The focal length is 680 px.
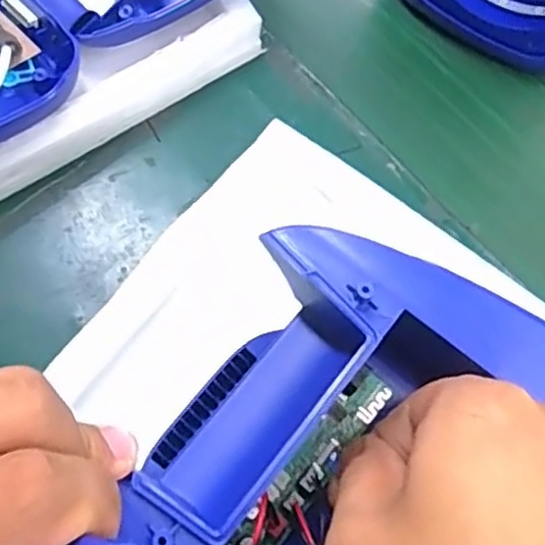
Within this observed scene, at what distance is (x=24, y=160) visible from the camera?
0.437 meters

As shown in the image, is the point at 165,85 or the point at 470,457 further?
the point at 165,85

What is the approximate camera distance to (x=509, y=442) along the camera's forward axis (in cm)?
17.6

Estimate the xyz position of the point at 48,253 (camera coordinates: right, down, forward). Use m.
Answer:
(-0.152, -0.015, 0.459)

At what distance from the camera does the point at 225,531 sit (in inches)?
8.09

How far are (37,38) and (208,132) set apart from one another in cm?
13.6

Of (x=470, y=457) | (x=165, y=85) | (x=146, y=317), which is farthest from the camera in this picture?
(x=165, y=85)

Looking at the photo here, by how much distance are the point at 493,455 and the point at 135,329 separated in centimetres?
28.3

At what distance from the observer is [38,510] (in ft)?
0.496

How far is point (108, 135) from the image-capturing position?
0.477 meters

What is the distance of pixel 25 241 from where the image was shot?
1.510ft

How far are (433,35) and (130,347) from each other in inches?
14.01

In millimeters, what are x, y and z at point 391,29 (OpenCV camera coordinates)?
(100, -206, 558)

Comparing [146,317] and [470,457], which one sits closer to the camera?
[470,457]

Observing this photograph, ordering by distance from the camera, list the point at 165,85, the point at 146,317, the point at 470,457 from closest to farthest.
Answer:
the point at 470,457
the point at 146,317
the point at 165,85

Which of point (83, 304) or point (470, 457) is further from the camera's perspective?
point (83, 304)

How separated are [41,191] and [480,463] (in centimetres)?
37.8

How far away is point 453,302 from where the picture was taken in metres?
0.238

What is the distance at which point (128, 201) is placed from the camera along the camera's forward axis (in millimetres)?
475

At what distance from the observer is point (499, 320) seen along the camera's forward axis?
23.8cm

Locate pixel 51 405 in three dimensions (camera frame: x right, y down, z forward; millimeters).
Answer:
(-54, 31, 169)

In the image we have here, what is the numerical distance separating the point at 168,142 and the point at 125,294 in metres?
0.133

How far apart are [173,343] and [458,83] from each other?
0.308 m
